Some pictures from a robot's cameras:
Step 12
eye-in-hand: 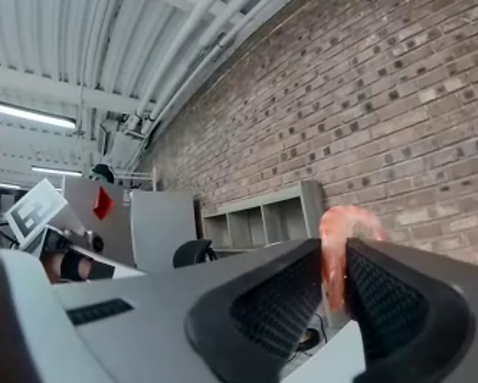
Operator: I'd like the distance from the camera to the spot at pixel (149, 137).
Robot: 12.4ft
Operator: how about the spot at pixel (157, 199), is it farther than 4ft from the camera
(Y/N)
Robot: Y
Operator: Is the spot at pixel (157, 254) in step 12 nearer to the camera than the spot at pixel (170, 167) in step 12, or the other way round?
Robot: The spot at pixel (157, 254) in step 12
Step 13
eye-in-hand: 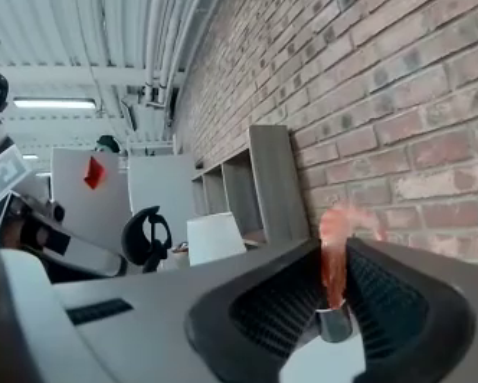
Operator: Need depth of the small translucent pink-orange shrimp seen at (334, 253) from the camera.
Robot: 0.3ft
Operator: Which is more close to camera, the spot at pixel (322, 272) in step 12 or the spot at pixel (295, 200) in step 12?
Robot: The spot at pixel (322, 272) in step 12
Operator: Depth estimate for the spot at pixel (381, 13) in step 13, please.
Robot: 0.9ft
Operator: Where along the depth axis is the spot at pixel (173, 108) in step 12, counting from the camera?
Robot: 9.4ft
